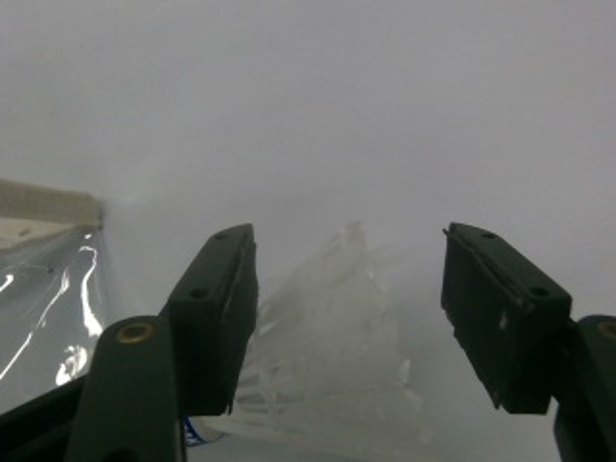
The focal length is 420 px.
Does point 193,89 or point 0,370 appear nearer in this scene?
point 0,370

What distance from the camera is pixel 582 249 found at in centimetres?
15.3

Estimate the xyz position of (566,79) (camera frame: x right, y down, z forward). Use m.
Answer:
(0.107, -0.063, 0.171)

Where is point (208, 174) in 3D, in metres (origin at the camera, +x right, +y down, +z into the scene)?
(-0.036, -0.021, 0.151)

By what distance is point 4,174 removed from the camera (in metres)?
0.148

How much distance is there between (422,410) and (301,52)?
0.139 m

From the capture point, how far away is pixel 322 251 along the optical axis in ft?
0.479

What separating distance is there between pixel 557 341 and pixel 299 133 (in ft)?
0.372

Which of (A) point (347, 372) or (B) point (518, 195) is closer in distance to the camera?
(A) point (347, 372)

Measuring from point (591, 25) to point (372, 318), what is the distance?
0.163 metres

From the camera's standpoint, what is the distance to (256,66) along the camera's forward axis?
16.3 centimetres

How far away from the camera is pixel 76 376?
0.130 m

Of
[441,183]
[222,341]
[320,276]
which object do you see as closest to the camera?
[222,341]

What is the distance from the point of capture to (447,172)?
0.157 m

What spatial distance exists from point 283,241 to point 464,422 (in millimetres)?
85

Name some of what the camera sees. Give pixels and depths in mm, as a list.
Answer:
- white feather shuttlecock (335, 326): 122 mm

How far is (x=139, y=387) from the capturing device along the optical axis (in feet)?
0.178

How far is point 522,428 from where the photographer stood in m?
0.136
